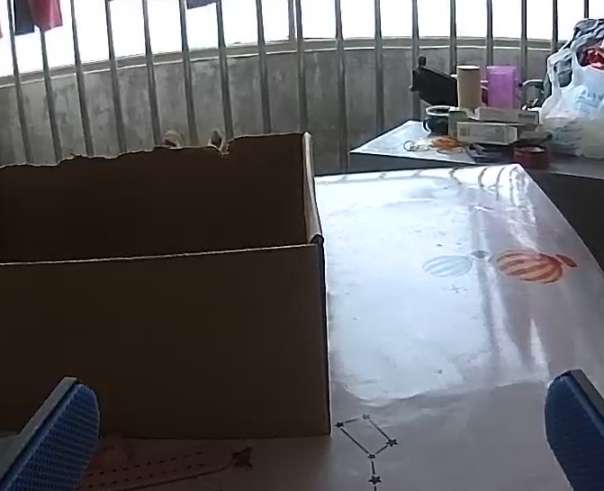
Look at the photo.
Q: Distance of pixel column 154, row 376 from the lens? Give it in mm.
A: 265
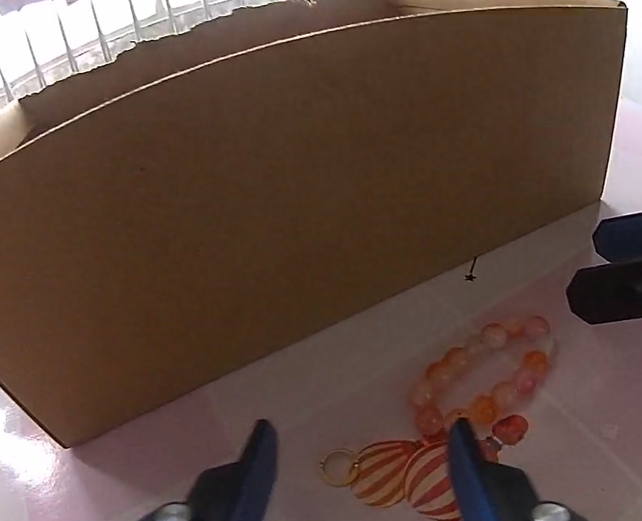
Q: Distance of pixel column 280, row 452 from the lens? Give it in mm.
A: 142
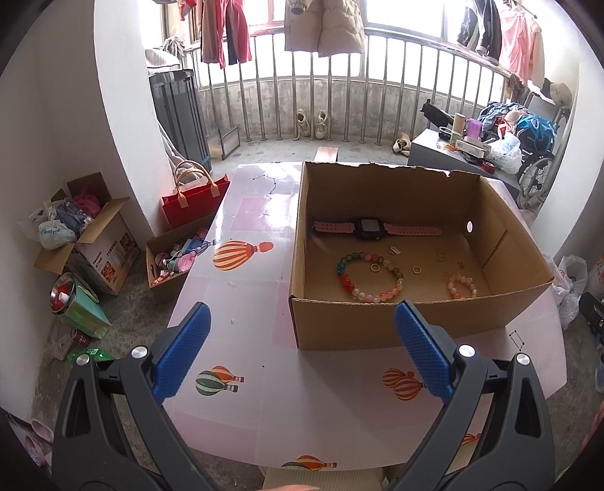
Q: Distance of pixel column 191, row 115 from the lens? Give it in mm.
A: 1116
